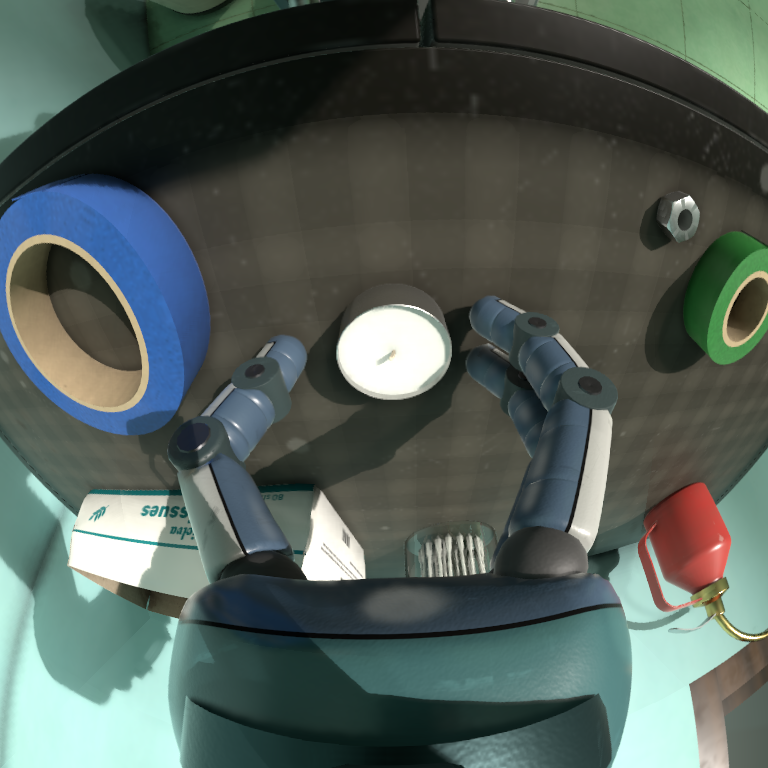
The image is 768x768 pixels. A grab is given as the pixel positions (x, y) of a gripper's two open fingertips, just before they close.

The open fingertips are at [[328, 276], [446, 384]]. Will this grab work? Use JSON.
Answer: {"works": true}

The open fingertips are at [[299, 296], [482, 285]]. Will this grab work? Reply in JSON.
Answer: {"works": false, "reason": "slips"}

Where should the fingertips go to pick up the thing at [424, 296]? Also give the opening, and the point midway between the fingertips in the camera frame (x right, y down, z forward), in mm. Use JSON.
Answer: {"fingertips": [[309, 342], [477, 332]], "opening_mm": 61, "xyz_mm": [3, -17, 122]}

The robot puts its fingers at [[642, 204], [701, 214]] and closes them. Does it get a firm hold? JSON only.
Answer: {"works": true}

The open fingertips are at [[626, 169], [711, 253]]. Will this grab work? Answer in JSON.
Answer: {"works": false, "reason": "blocked"}

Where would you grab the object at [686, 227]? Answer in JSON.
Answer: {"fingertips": [[658, 261], [687, 166]]}

